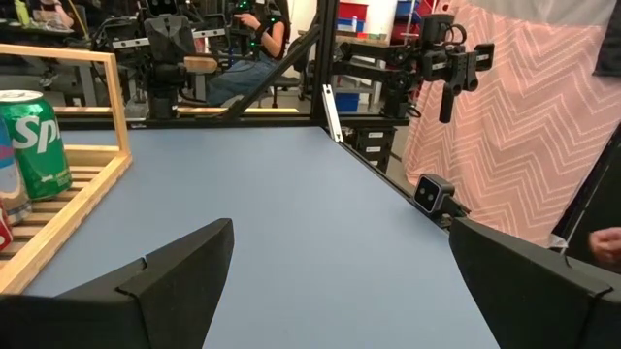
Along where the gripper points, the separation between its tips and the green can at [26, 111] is 247mm.
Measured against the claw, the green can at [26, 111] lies left.
